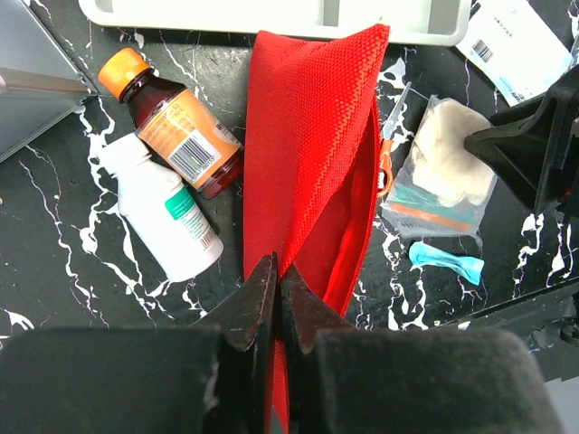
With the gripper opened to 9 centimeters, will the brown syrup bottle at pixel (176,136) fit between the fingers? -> yes
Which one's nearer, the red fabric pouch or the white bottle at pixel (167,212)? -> the red fabric pouch
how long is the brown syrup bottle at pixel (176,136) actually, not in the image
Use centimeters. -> approx. 9.8 centimeters
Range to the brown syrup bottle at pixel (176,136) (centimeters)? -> approx. 21.1 centimeters
